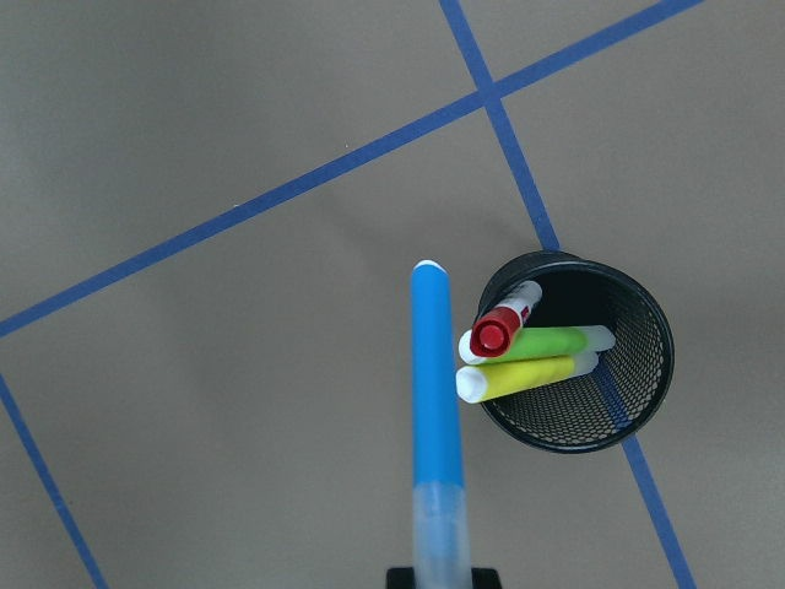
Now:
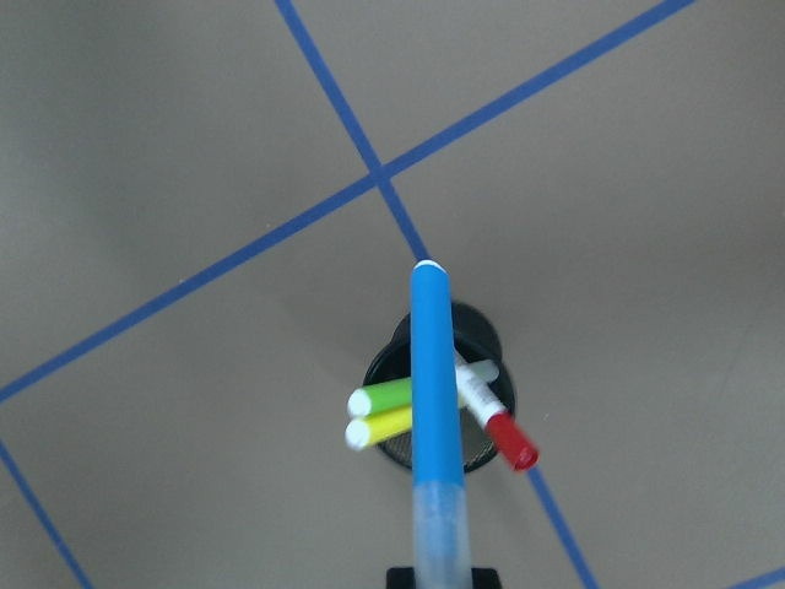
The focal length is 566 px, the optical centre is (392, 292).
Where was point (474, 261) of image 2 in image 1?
[592, 206]
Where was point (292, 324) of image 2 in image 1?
[363, 267]
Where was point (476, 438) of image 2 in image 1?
[599, 411]
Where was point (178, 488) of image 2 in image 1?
[205, 454]
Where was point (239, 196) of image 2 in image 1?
[317, 108]
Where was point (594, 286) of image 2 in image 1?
[736, 246]
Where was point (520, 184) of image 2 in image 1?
[660, 116]
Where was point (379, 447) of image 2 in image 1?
[488, 406]
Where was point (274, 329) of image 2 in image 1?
[341, 271]
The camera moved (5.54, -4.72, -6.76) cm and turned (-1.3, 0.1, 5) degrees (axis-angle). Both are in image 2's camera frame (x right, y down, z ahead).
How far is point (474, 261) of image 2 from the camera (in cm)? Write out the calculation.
Same point in image 1: (592, 206)
Lens distortion: small
Without the rotation = (592, 206) rotated by (1.3, -0.1, -5) degrees = (583, 176)
Shift in x = 583 - 474 = 109 px
Pixels from centre = 583 - 392 = 191 px
Depth = (focal length · move right - pixels from centre · move ahead) / shift = (566 · 5.54 - 191 · (-6.76)) / 109 = (3135.64 - (-1291.16)) / 109 = 4426.8 / 109 = 40.6 cm
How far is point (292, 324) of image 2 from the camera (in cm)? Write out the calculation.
Same point in image 1: (363, 267)
Lens distortion: small
Without the rotation = (363, 267) rotated by (1.3, -0.1, -5) degrees = (359, 257)
Shift in x = 359 - 292 = 67 px
Pixels from centre = 359 - 392 = -33 px
Depth = (focal length · move right - pixels from centre · move ahead) / shift = (566 · 5.54 - (-33) · (-6.76)) / 67 = (3135.64 - 223.08) / 67 = 2912.56 / 67 = 43.5 cm
